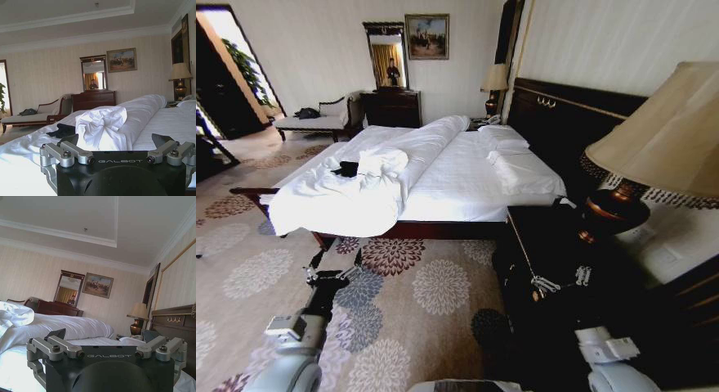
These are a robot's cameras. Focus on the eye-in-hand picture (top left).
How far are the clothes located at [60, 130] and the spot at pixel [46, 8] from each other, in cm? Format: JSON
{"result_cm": 285.0}
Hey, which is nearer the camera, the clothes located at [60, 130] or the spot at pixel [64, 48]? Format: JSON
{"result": "clothes located at [60, 130]"}
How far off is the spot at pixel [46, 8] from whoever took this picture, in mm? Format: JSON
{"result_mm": 3167}
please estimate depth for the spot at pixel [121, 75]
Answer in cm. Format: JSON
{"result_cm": 444.7}
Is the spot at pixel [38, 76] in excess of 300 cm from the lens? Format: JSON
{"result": true}
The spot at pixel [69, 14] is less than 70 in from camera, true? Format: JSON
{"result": false}
